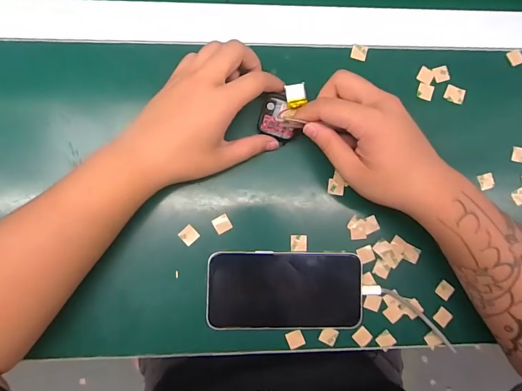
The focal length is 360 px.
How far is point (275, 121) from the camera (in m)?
0.34
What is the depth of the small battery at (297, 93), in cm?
34.1
